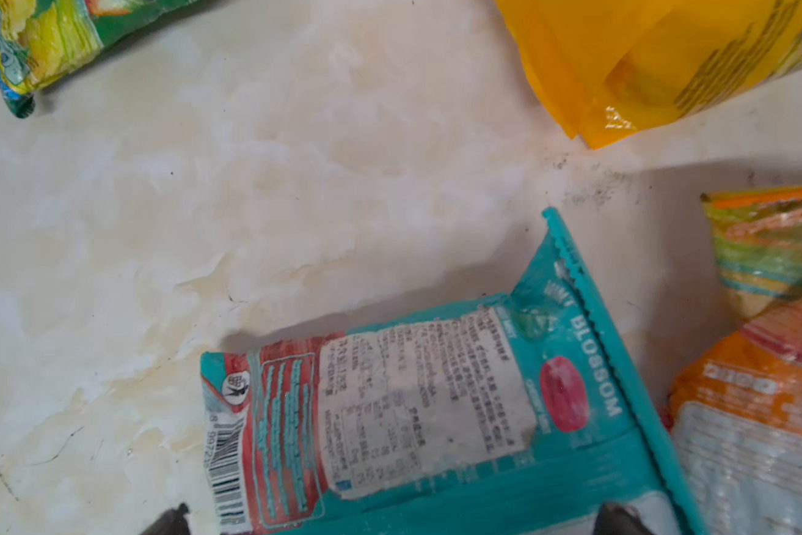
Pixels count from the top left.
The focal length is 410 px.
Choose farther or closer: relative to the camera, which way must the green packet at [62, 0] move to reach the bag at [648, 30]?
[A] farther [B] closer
[B] closer

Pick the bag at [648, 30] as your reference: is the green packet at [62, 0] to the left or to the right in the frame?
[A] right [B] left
[B] left

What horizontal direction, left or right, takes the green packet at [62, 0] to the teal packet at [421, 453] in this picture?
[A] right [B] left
[A] right

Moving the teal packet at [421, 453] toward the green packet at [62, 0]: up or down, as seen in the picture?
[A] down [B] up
[B] up

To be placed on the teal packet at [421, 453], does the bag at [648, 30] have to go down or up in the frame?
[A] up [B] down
[B] down

